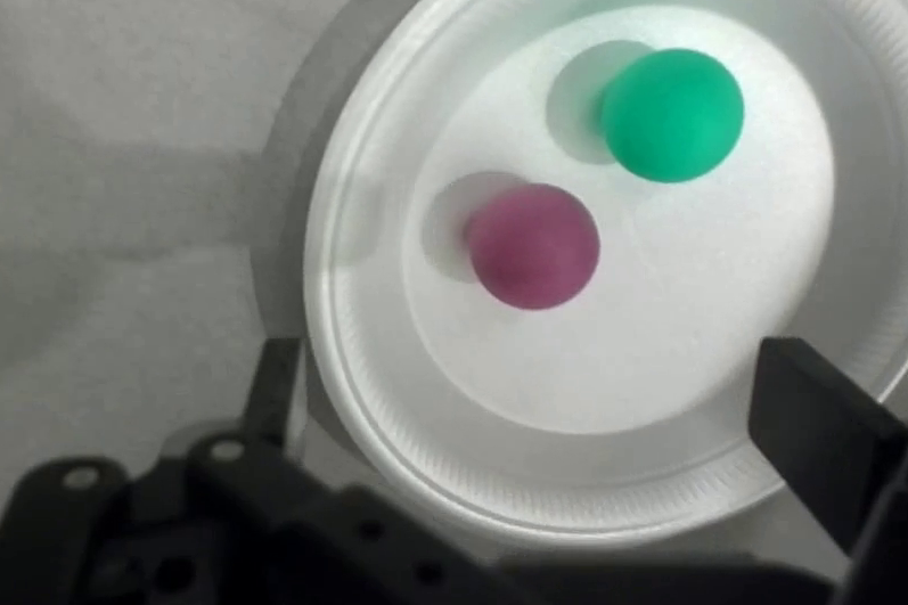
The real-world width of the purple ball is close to 3.8 cm.
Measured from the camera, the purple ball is 24.6 cm away.
